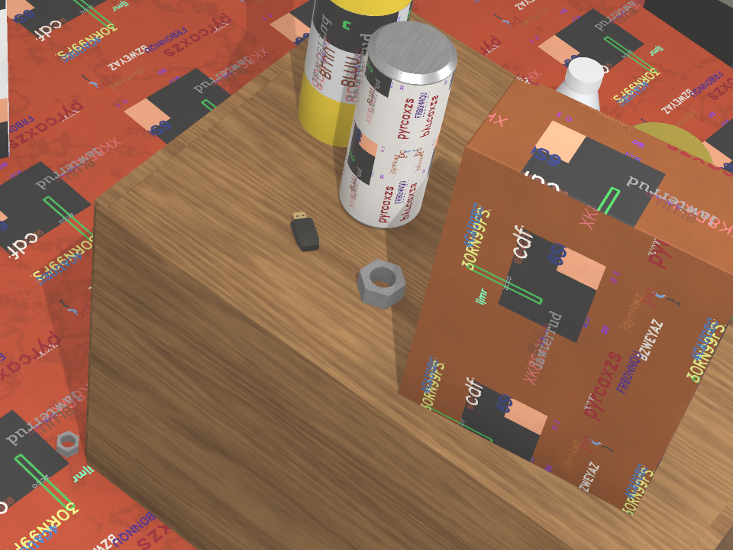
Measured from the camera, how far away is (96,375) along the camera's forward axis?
119.2 cm

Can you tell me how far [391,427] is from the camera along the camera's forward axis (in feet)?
3.281

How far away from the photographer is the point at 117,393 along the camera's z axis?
1.187m

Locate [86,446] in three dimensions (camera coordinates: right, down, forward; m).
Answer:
(-0.207, 0.127, 1.274)

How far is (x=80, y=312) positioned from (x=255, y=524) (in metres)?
0.286

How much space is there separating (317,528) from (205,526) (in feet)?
0.423

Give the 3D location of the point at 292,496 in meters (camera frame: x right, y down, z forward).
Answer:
(-0.048, 0.144, 1.118)

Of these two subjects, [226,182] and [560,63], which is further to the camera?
[560,63]

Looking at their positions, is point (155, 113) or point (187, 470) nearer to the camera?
point (187, 470)

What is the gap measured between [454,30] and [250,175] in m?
0.597

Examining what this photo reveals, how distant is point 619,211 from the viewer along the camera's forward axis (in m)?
0.834

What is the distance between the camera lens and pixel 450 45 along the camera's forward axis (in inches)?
39.62

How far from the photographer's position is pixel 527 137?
857mm

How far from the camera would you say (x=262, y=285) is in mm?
1045

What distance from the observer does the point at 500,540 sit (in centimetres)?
99.6

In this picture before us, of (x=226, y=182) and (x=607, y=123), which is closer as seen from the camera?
(x=607, y=123)

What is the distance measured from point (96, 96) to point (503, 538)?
0.692 metres
